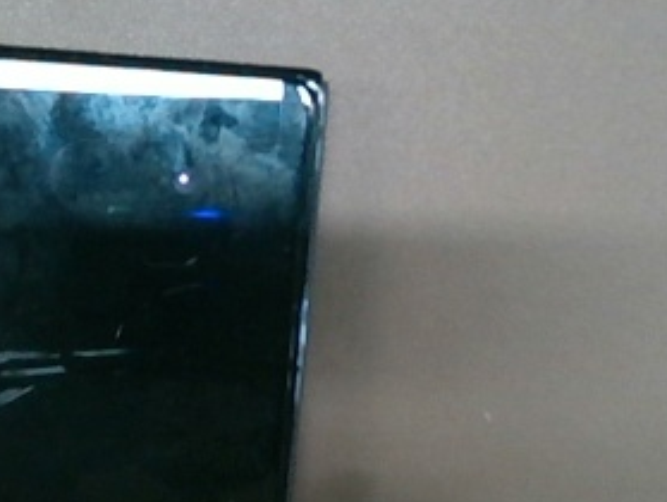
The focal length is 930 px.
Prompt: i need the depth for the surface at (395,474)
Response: 19.4 centimetres

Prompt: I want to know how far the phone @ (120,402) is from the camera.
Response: 17.6 centimetres

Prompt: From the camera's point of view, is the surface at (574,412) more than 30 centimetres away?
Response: no

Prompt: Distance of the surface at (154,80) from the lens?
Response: 16.6 centimetres

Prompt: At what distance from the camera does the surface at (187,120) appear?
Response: 16.9 centimetres

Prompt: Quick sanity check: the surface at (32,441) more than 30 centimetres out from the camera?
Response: no

